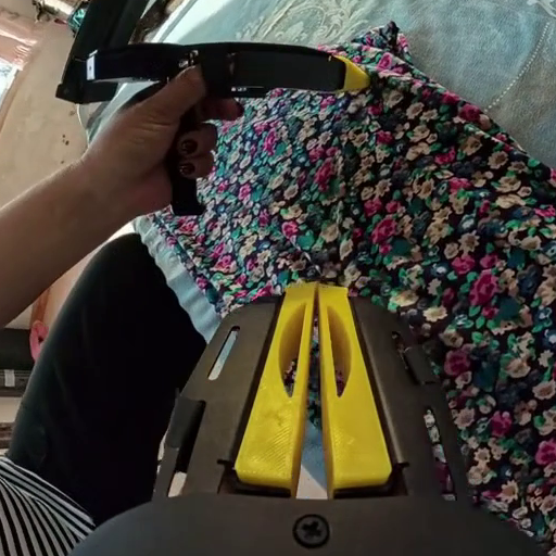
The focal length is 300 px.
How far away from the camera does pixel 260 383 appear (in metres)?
0.08

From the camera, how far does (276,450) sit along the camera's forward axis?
0.202 feet

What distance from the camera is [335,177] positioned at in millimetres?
232

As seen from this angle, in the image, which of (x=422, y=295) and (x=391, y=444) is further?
(x=422, y=295)

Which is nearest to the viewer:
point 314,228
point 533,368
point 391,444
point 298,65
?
point 391,444

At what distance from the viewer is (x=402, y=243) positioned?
18.7 centimetres

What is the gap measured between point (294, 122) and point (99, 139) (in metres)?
0.18

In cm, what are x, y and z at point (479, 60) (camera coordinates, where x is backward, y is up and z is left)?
(-17.7, 18.3, -15.7)

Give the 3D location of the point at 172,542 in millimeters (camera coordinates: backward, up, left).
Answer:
(-40, -46, 20)

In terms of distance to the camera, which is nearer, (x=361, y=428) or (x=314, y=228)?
(x=361, y=428)

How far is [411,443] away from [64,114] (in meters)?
3.08

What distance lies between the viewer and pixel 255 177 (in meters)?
0.29

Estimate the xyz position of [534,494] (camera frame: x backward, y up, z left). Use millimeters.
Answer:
(-101, -120, -140)

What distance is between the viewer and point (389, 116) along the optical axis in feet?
0.70

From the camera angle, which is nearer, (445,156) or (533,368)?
(533,368)

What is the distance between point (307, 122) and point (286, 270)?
5.54 inches

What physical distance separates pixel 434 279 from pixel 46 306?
3794mm

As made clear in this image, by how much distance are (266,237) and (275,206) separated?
0.03 meters

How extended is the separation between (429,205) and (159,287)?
1.007 feet

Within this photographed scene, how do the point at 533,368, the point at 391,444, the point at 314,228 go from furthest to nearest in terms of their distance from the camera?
the point at 314,228
the point at 533,368
the point at 391,444

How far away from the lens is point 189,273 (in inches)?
12.16

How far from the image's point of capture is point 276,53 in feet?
0.50

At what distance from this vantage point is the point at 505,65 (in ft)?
0.53
